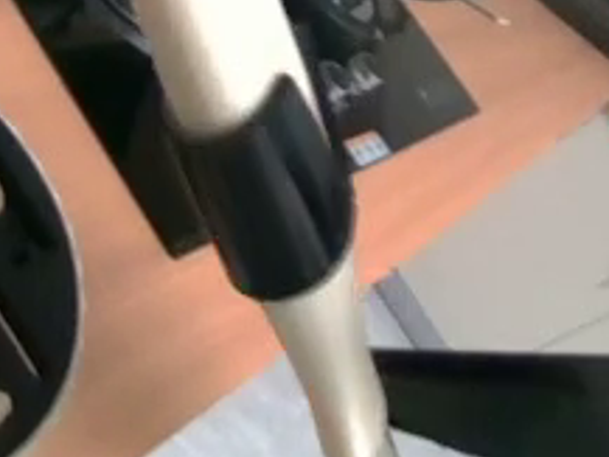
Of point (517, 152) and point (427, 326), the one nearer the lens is point (517, 152).
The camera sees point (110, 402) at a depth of 0.50 m.
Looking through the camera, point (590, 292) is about 2.00 m away.
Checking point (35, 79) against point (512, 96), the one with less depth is point (35, 79).
